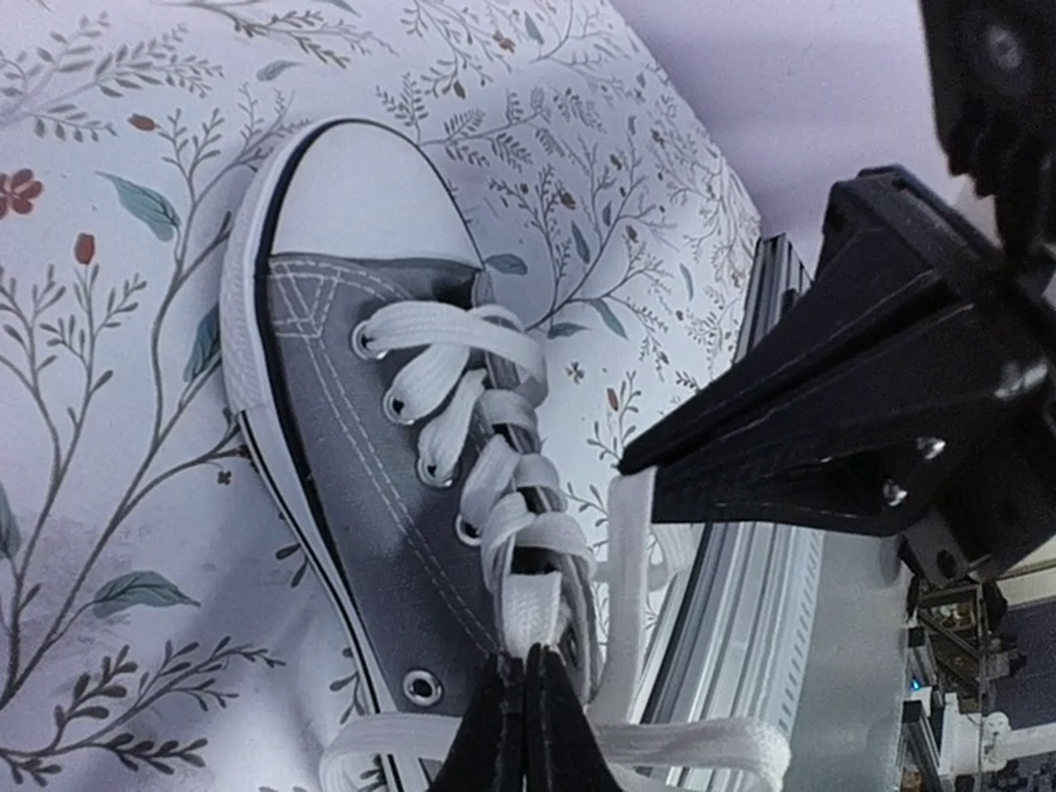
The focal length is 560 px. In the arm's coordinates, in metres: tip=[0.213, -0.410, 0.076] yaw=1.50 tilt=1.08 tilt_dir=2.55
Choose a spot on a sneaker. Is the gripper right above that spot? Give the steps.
Sneaker: pixel (386, 388)
Where the gripper would land: (448, 666)
Offset right in the picture ≈ -0.019 m
Offset up in the picture ≈ 0.059 m
Picture right, in the arm's axes = (cos(yaw), sin(yaw)) = (cos(1.50), sin(1.50)) = (0.071, 0.997)
Picture up, in the arm's axes = (-sin(yaw), cos(yaw)) = (-0.997, 0.071)
Move = offset right × picture right + offset up × picture up = -0.019 × (0.071, 0.997) + 0.059 × (-0.997, 0.071) = (-0.060, -0.015) m
Target = tip + move = (0.213, -0.410) + (-0.060, -0.015) = (0.153, -0.425) m
Length of the move = √((-0.060)² + (-0.015)²) = 0.062 m
Lined up (within 0.02 m)? 0.062 ≥ 0.02, so no
